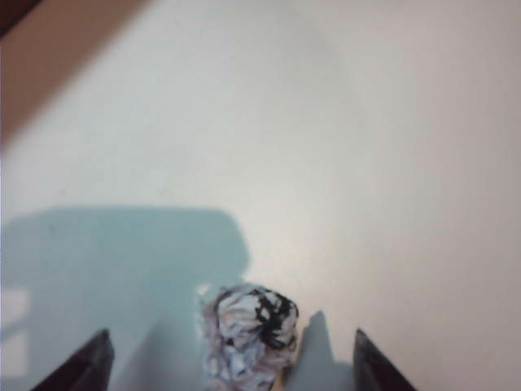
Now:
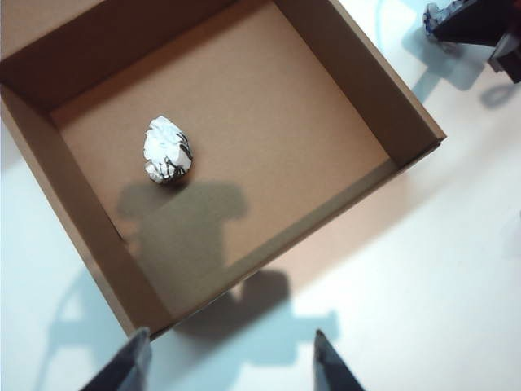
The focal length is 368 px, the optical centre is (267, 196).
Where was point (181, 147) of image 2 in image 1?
out of view
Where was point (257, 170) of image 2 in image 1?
out of view
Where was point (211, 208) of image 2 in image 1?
out of view
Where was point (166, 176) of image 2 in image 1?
out of view
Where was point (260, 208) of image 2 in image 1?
out of view
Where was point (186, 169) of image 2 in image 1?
out of view
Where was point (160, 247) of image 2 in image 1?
out of view
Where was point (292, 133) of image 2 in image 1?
out of view
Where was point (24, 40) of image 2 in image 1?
out of view
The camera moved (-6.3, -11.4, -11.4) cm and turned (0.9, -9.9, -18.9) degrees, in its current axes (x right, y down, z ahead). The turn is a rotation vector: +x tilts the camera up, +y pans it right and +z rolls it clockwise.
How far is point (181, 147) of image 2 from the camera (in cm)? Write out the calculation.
Match in image 1: out of view, so can't triangulate
Depth by eye ≈ 25.2 cm
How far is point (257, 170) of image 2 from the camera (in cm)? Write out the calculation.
Match in image 1: out of view, so can't triangulate
Depth by eye ≈ 27.0 cm
